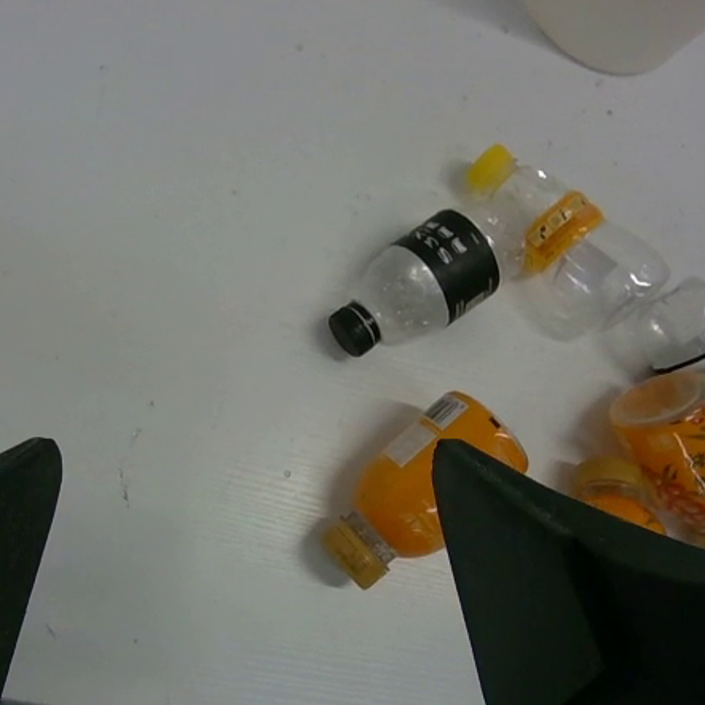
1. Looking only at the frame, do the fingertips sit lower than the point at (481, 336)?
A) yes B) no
A
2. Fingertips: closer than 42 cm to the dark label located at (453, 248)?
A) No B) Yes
B
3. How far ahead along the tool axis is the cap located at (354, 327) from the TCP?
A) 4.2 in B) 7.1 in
B
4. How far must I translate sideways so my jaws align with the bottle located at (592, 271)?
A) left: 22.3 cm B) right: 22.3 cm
B
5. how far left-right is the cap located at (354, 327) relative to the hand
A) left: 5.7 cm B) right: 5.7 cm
B
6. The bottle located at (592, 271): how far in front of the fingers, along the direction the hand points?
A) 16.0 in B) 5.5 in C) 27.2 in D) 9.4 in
D
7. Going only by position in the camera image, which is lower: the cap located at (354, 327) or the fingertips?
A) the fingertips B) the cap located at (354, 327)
A
